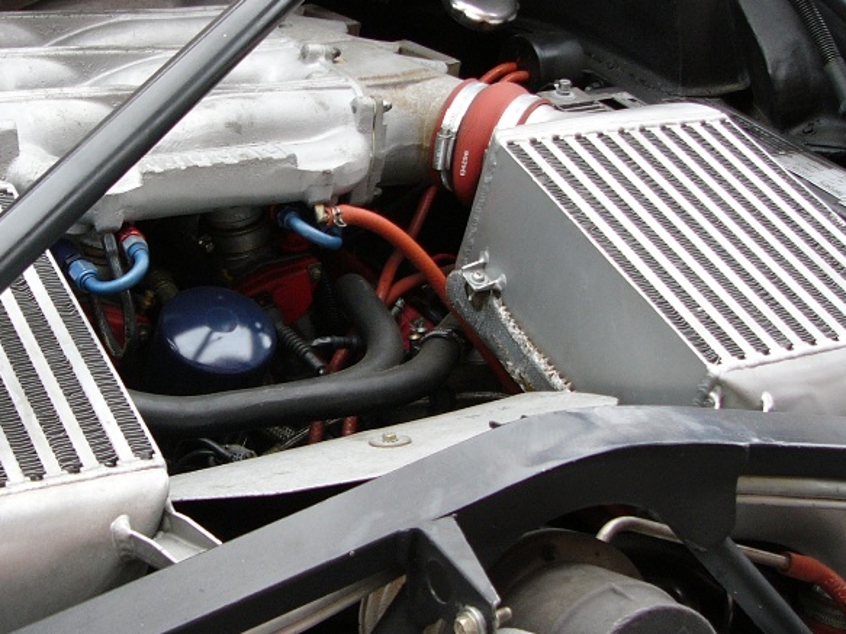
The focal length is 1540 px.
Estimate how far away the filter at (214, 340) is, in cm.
125.0
